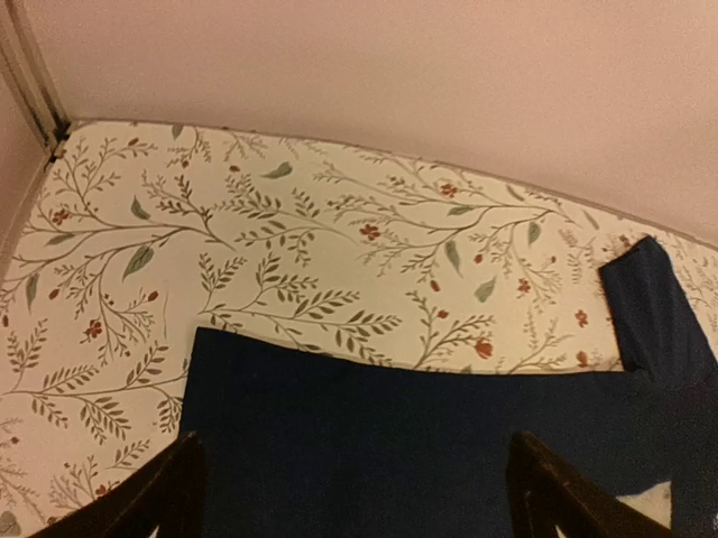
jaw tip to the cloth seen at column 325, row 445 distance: 147 millimeters
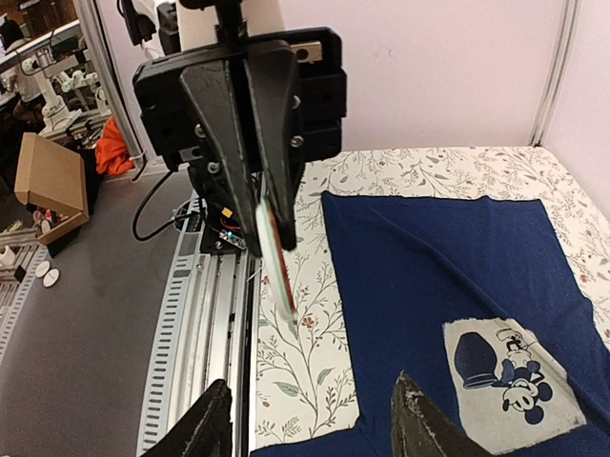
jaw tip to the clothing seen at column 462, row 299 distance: 386 millimeters
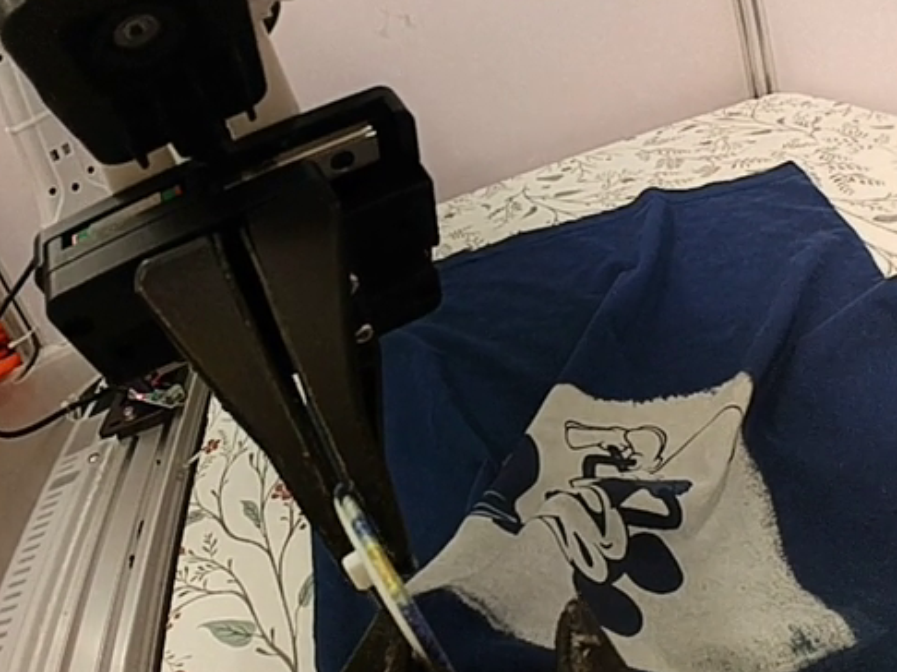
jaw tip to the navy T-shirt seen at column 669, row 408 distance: 214 millimeters
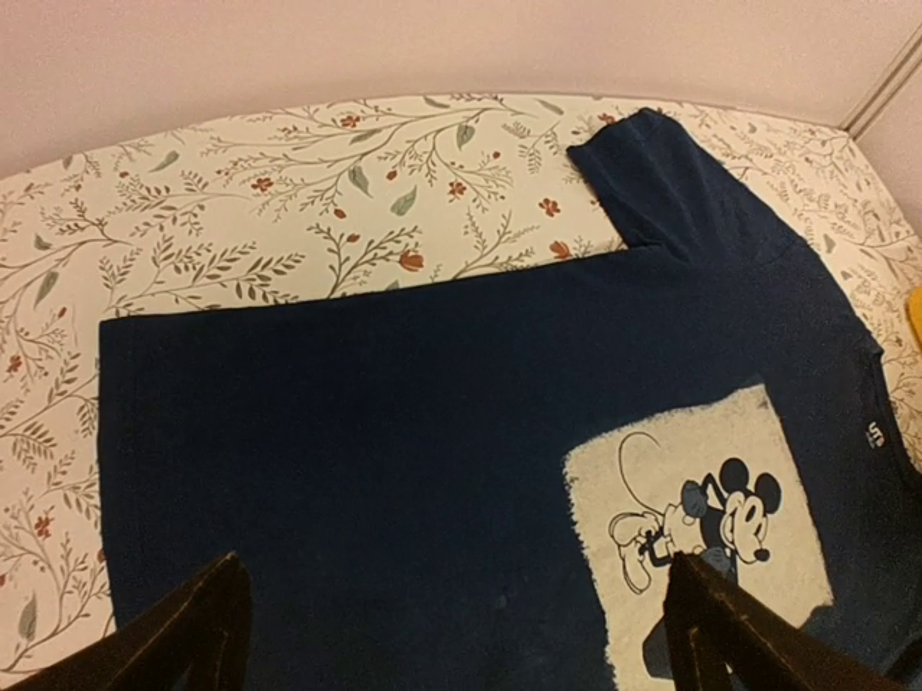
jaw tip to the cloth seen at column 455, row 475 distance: 167 millimeters
